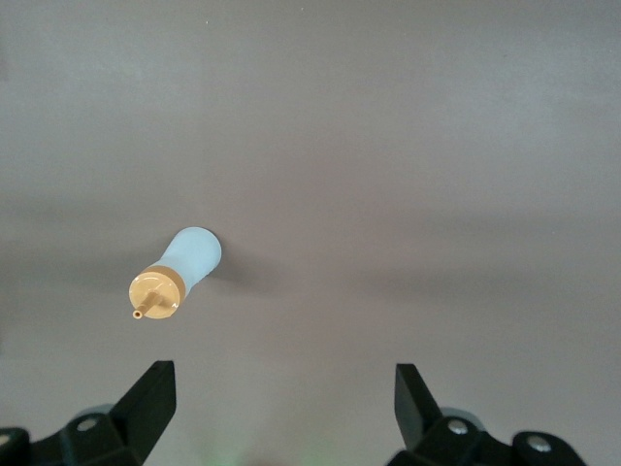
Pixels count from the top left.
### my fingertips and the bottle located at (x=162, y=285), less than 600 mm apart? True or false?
true

